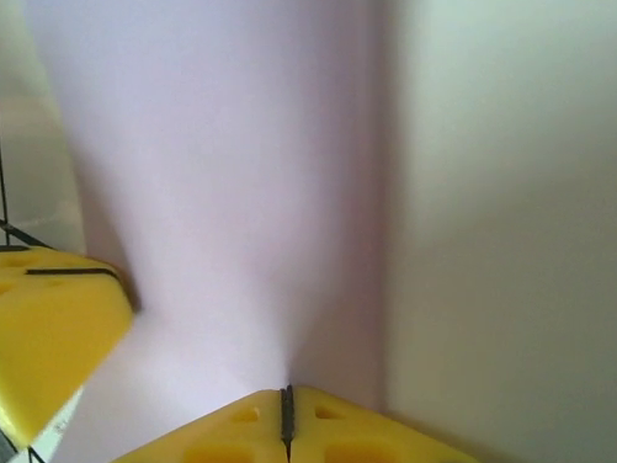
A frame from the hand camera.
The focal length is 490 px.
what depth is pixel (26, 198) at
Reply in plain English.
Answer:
Pixel (26, 198) lies at roughly 160 millimetres from the camera.
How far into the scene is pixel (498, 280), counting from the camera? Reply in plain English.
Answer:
As far as I can tell, pixel (498, 280) is 67 millimetres from the camera.
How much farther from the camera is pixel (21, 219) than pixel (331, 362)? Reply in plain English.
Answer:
From the camera, pixel (21, 219) is more distant than pixel (331, 362) by 78 millimetres.
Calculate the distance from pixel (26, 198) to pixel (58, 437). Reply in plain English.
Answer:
Measured in 3D, the distance from pixel (26, 198) to pixel (58, 437) is 93 millimetres.
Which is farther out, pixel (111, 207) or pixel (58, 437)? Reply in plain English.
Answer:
Comparing pixel (111, 207) with pixel (58, 437), the object at greater depth is pixel (58, 437).
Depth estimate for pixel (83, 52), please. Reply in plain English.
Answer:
Relative to the camera, pixel (83, 52) sits at a depth of 122 millimetres.
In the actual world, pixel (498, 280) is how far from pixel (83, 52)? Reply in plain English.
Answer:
In the real scene, pixel (498, 280) and pixel (83, 52) are separated by 113 millimetres, point to point.
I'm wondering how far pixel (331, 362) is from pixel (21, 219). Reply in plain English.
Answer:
The vector from pixel (21, 219) to pixel (331, 362) has a length of 135 millimetres.
